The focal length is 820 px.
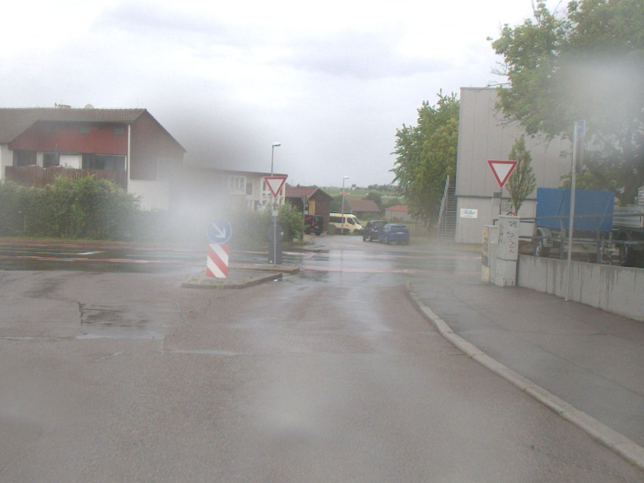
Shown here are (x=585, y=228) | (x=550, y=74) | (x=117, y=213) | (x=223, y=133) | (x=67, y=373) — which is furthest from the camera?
(x=117, y=213)

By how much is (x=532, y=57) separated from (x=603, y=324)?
1105 cm

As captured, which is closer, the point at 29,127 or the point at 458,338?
the point at 458,338

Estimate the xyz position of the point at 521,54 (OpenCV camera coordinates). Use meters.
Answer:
(6.27, -5.59, 25.80)

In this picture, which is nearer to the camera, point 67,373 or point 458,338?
point 67,373

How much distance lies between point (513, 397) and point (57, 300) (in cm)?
990

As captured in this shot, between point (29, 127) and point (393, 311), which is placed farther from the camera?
point (29, 127)

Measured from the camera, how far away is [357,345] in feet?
33.9

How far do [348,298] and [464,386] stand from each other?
8.84 metres

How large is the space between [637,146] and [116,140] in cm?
3936

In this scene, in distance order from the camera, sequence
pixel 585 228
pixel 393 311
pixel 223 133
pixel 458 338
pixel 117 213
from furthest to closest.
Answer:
pixel 117 213 > pixel 223 133 > pixel 585 228 > pixel 393 311 > pixel 458 338

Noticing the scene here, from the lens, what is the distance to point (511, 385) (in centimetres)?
803

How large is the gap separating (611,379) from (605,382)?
0.42 ft

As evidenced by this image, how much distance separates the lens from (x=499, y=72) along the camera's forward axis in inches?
1007

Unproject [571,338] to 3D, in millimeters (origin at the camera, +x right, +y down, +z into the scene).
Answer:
(3262, 1205, 10878)

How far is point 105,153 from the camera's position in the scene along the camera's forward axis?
188ft

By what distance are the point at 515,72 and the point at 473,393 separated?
646 inches

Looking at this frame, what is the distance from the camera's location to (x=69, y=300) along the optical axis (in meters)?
14.8

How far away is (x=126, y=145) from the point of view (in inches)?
2231

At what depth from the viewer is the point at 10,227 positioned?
156 feet

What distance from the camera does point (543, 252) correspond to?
19207mm

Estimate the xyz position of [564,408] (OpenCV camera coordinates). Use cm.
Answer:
(203, 133, 698)

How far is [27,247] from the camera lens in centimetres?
4786
